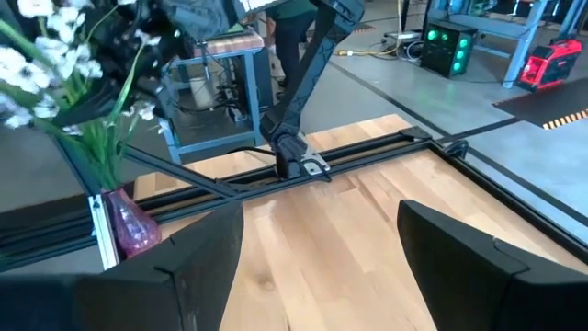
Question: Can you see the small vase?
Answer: Yes

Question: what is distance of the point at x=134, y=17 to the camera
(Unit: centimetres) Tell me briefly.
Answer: 36.5 centimetres, roughly.

